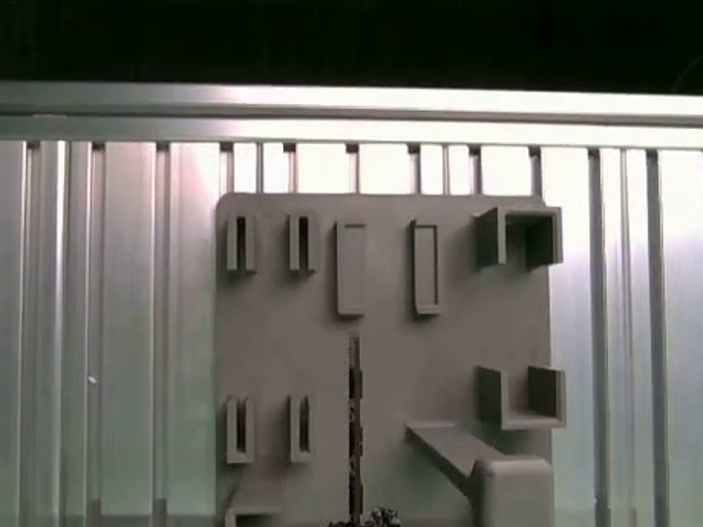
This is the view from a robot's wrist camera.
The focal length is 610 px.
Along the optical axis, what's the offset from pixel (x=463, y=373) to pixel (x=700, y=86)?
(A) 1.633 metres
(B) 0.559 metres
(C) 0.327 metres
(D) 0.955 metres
(D)
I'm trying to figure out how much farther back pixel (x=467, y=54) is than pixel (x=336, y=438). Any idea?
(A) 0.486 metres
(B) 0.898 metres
(B)
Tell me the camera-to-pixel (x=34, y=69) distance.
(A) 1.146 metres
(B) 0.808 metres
(A)
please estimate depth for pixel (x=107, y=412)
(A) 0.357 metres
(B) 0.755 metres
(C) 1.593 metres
(A)
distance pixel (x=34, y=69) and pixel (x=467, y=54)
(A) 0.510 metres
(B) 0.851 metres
(B)
